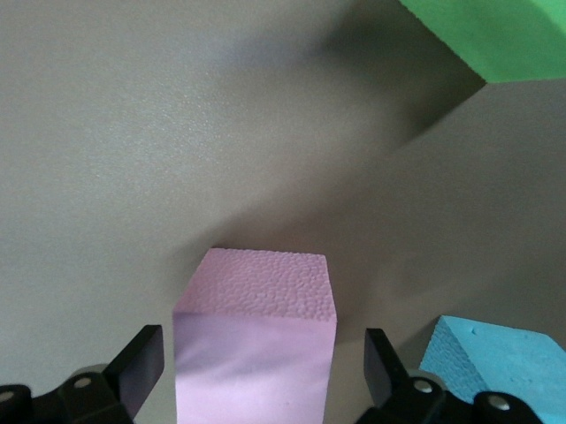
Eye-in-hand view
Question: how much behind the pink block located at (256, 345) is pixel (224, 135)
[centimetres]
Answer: Approx. 3.3 cm.

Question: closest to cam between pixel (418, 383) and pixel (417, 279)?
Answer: Pixel (418, 383).

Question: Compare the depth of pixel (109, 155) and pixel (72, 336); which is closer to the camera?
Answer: Pixel (109, 155).

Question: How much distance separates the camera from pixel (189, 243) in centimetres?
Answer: Approx. 17.9 cm.

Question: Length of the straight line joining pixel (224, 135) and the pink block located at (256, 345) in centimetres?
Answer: Approx. 9.4 cm.

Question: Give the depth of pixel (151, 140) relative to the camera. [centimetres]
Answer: Approx. 16.2 cm.

